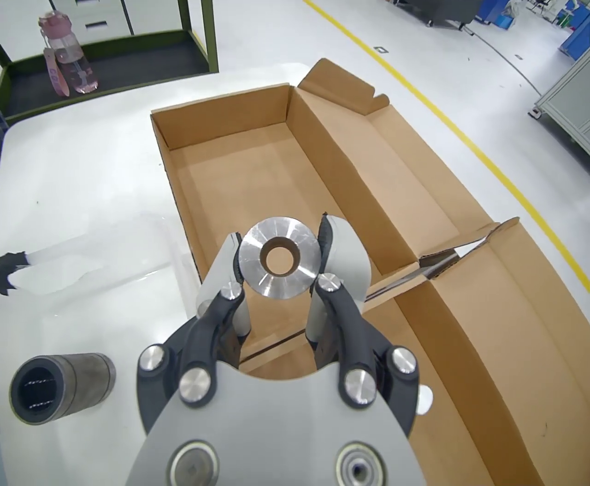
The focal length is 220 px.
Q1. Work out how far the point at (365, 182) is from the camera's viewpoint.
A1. The distance between the lens and the point at (365, 182) is 27 cm.

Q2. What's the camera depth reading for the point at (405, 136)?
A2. The estimated depth of the point at (405, 136) from the camera is 43 cm.

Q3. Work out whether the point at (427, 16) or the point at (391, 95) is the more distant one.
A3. In this photo, of the point at (427, 16) and the point at (391, 95), the more distant one is the point at (427, 16).

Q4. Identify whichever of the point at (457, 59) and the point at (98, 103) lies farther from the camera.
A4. Between the point at (457, 59) and the point at (98, 103), the greater distance from the camera belongs to the point at (457, 59).

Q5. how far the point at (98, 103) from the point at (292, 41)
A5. The direct distance between the point at (98, 103) and the point at (292, 41) works out to 196 cm.

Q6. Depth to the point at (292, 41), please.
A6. Measured from the camera, the point at (292, 41) is 173 cm away.

